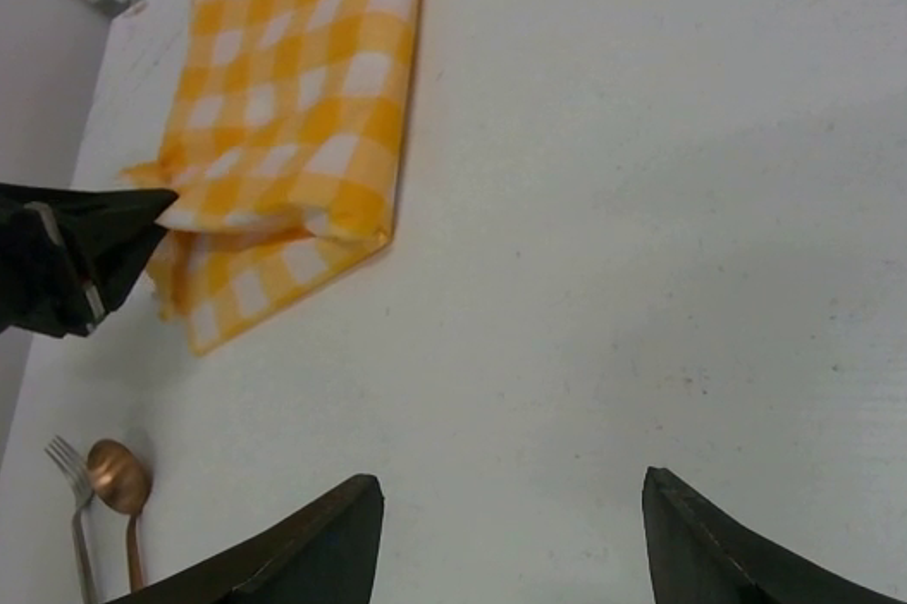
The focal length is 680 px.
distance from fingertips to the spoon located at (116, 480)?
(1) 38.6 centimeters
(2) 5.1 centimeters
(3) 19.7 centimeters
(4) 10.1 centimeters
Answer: 1
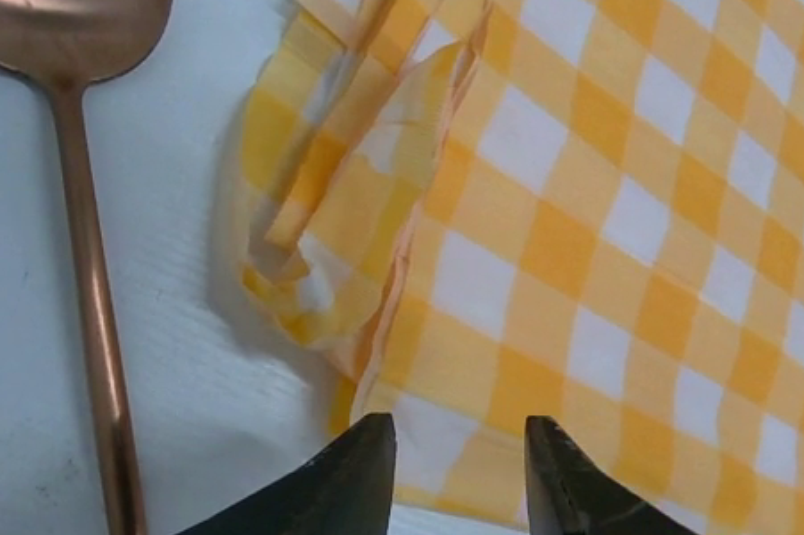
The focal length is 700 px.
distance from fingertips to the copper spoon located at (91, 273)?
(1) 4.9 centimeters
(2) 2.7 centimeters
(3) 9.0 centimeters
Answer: 3
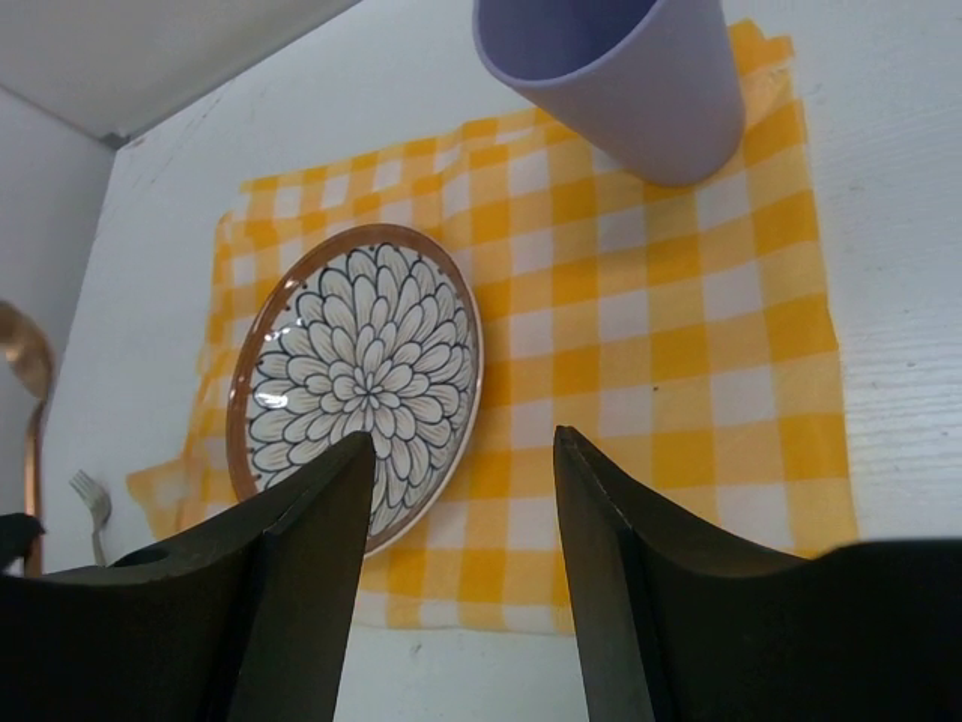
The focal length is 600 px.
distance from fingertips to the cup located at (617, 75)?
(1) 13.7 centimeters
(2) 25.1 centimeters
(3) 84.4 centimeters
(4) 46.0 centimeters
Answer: 1
